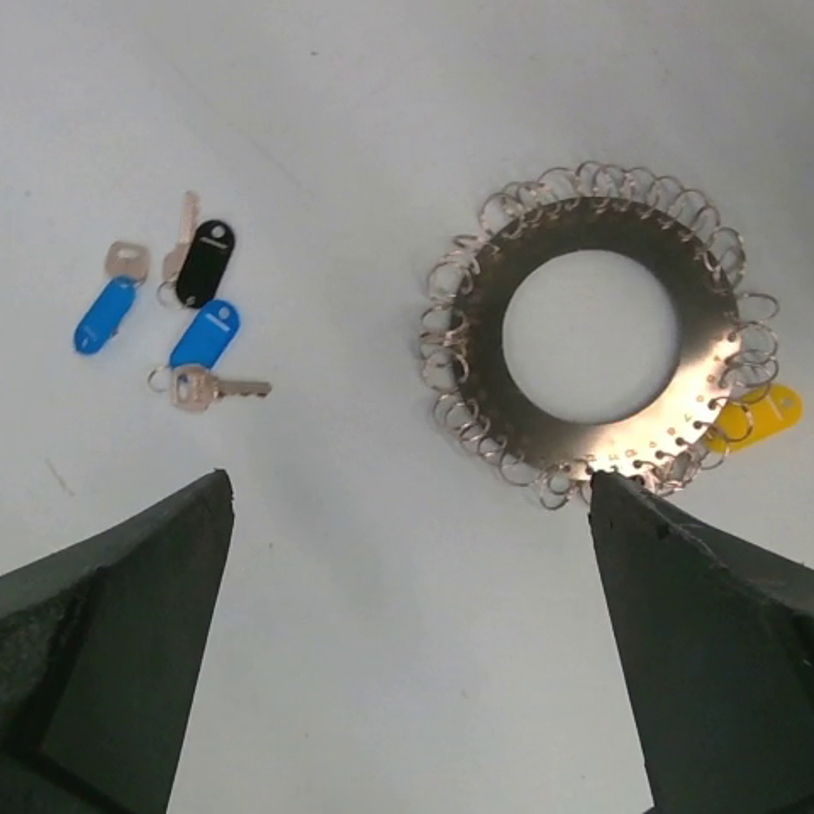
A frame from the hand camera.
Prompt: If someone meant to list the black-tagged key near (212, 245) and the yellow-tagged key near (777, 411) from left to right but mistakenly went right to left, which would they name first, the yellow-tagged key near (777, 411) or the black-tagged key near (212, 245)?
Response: The yellow-tagged key

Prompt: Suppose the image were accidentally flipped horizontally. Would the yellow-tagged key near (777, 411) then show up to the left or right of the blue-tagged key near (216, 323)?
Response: Left

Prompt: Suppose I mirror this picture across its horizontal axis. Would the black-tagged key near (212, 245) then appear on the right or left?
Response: Left

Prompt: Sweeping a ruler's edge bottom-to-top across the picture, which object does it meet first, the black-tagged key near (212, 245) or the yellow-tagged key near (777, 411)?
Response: The yellow-tagged key

